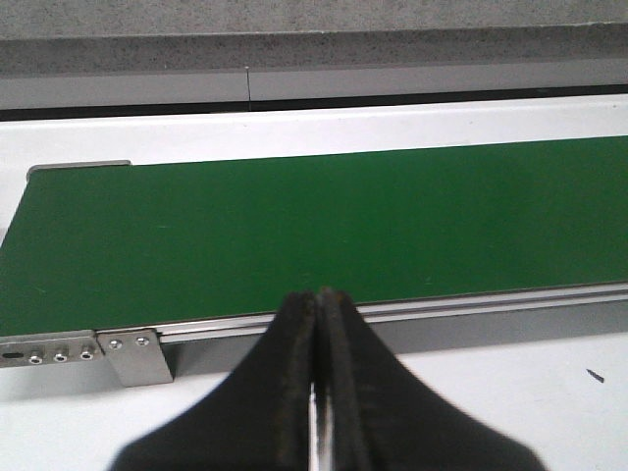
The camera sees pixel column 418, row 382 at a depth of 0.08 m.
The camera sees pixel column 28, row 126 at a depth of 0.53 m.
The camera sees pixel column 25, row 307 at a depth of 0.30 m.
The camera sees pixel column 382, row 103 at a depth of 0.58 m.
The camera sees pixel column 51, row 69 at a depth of 0.49 m.
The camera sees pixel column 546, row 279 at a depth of 0.32 m.
